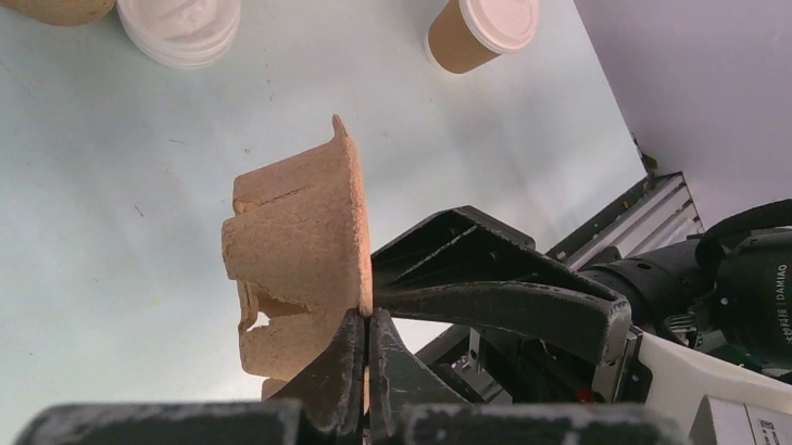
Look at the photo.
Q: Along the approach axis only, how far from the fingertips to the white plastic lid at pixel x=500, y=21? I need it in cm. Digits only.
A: 37.2
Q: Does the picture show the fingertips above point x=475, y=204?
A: no
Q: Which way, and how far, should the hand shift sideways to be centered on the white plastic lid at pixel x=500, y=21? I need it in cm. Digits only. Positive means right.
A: +12.3
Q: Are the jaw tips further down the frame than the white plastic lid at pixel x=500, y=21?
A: yes
